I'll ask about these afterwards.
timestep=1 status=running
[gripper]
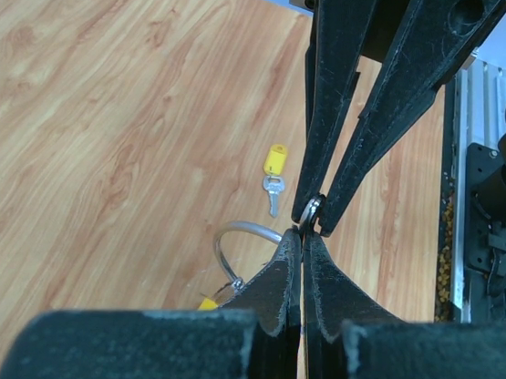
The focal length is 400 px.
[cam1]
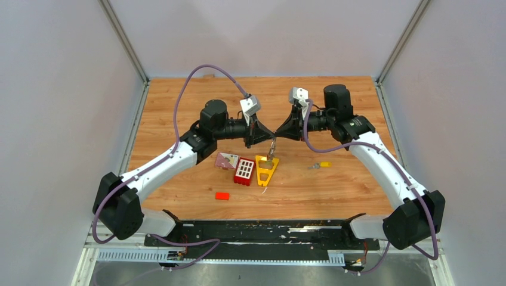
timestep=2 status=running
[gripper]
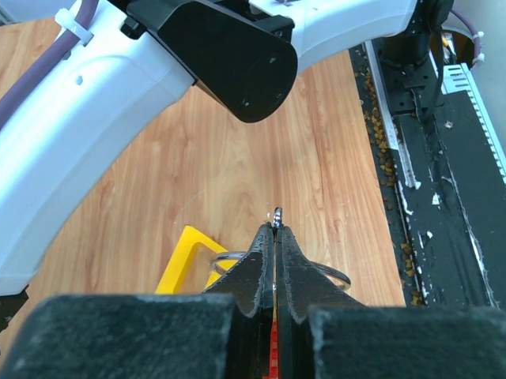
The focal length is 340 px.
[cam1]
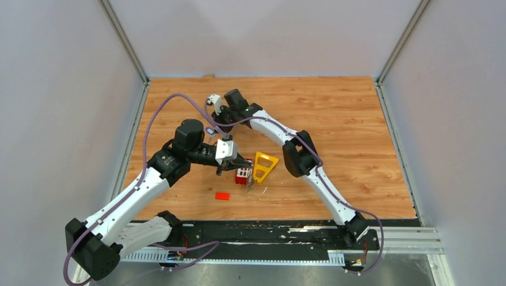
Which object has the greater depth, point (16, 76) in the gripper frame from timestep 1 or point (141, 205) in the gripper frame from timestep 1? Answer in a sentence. Point (16, 76) in the gripper frame from timestep 1 is further away.
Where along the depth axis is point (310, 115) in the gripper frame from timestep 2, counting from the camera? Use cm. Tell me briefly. Close to 46.9 cm.
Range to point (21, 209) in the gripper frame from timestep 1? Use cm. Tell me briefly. Roughly 41.4 cm.
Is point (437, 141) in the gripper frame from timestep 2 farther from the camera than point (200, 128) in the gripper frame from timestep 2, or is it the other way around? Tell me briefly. Point (200, 128) in the gripper frame from timestep 2.
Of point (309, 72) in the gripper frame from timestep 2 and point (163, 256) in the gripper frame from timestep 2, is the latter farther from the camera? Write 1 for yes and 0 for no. 0
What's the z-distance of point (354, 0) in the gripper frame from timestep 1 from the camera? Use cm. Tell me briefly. Roughly 10.2 cm from the viewpoint.
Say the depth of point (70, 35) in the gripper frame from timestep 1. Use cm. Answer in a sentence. I'd estimate 54.0 cm.
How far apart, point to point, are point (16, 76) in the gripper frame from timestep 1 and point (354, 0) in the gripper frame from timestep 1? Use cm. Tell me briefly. 50.0 cm
